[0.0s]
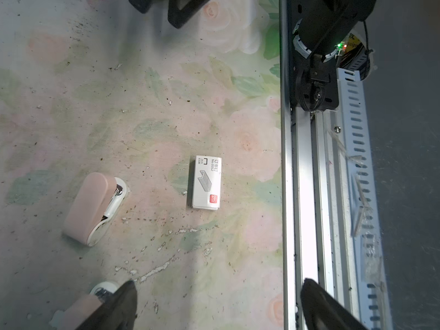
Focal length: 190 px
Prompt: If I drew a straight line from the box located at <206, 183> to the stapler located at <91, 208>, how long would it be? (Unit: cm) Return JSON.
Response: {"value_cm": 10.8}

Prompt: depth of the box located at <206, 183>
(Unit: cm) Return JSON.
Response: {"value_cm": 20.5}

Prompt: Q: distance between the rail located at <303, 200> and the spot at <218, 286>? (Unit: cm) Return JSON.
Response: {"value_cm": 14.2}

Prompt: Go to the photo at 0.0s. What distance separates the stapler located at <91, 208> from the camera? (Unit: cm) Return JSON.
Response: {"value_cm": 16.0}

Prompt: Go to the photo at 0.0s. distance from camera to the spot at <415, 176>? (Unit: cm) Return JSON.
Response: {"value_cm": 27.2}

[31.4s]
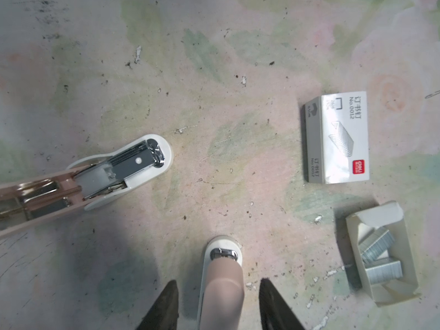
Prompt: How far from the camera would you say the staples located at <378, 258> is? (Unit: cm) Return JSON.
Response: {"value_cm": 13.4}

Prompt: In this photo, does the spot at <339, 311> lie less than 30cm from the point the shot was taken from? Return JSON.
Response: {"value": true}

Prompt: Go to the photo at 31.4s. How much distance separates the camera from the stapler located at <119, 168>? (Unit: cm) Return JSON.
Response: {"value_cm": 12.9}

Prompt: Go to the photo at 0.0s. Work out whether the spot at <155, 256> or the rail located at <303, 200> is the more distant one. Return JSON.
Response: {"value": "rail located at <303, 200>"}

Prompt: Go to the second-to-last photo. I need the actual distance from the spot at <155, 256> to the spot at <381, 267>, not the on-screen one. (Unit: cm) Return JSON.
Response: {"value_cm": 27.4}

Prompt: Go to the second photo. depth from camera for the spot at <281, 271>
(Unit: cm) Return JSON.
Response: {"value_cm": 13.8}

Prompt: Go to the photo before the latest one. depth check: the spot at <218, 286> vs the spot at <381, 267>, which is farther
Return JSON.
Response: {"value": "spot at <381, 267>"}

